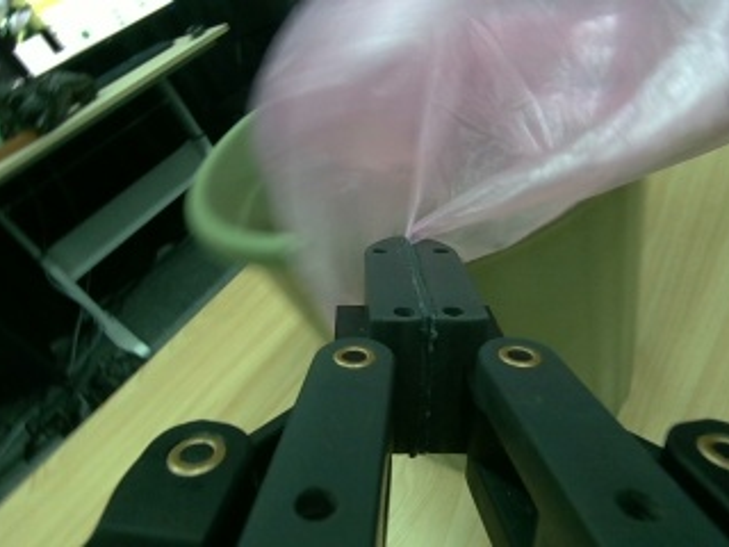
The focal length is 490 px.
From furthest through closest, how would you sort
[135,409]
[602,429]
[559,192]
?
[135,409]
[559,192]
[602,429]

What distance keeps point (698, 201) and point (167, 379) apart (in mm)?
475

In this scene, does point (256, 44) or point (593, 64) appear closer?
point (593, 64)

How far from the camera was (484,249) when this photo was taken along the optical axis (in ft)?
0.477

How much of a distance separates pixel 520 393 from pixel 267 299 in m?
0.450

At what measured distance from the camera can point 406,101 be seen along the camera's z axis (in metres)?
0.160

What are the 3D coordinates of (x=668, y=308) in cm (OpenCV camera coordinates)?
(19.5, 2.3, 31.5)

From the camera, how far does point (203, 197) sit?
8.74 inches

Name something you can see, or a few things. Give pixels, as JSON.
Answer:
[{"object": "bag", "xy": [568, 115]}]

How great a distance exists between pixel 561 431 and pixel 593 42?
5.71 inches

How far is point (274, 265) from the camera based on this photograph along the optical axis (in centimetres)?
16.5

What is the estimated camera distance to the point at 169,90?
6.221 ft

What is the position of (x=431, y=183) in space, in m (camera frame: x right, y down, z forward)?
(0.020, -0.027, 0.148)

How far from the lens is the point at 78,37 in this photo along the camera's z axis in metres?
1.657

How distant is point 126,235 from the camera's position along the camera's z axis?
189.4 cm

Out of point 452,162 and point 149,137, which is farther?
point 149,137

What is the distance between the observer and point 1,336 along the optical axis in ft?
4.611

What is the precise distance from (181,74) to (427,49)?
2129mm
